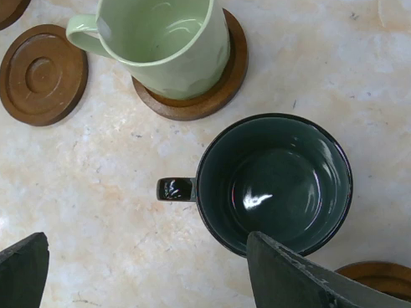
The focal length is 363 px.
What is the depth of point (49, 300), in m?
0.374
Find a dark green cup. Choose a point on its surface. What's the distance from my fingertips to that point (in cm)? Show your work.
Where the fingertips would meet: at (147, 240), depth: about 14.9 cm
Dark green cup: at (274, 180), depth: about 28.9 cm
Forward = object depth - fingertip depth = 28.9 - 14.9 = 14.0 cm
Right of the fingertips: about 9.8 cm
Down from the fingertips: about -2.9 cm
Distance = sqrt(forward^2 + right^2 + down^2) = sqrt(14.0^2 + 9.8^2 + (-2.9)^2) = 17.3 cm
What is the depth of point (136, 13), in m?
0.291
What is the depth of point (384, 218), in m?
0.277
